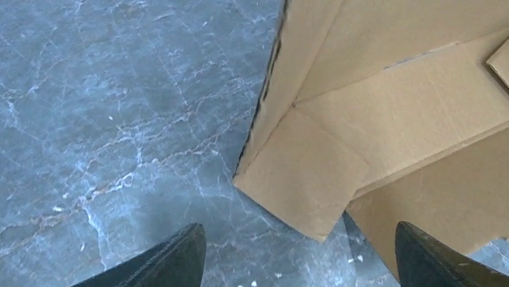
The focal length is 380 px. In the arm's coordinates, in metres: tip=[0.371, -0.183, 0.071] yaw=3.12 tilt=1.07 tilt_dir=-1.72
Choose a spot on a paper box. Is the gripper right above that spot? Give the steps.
Paper box: at (450, 74)
Spot straight below the gripper: (275, 238)
Offset right in the picture ≈ 0.113 m
Offset up in the picture ≈ 0.104 m
Picture right, in the arm's axes = (cos(yaw), sin(yaw)) = (cos(3.12), sin(3.12)) = (-1.000, 0.022)
Picture up, in the arm's axes = (-sin(yaw), cos(yaw)) = (-0.022, -1.000)
Move = offset right * picture right + offset up * picture up = 0.113 * (-1.000, 0.022) + 0.104 * (-0.022, -1.000) = (-0.115, -0.102) m
New position = tip + move = (0.371, -0.183) + (-0.115, -0.102) = (0.256, -0.285) m
Distance to move = sqrt((-0.115)^2 + (-0.102)^2) = 0.154 m
Lined up (within 0.02 m)? 0.154 >= 0.02, so no
